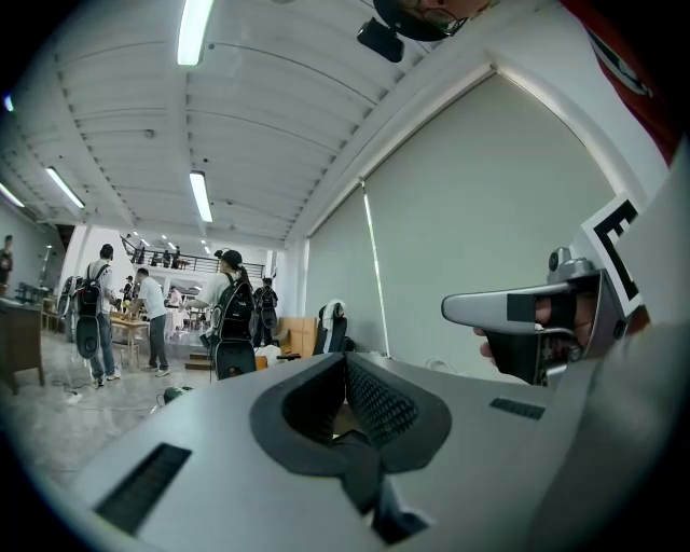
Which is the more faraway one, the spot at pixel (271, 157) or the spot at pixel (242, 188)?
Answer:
spot at pixel (242, 188)
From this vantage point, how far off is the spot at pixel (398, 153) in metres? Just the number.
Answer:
1.51
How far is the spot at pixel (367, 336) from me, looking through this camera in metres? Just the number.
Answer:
1.68
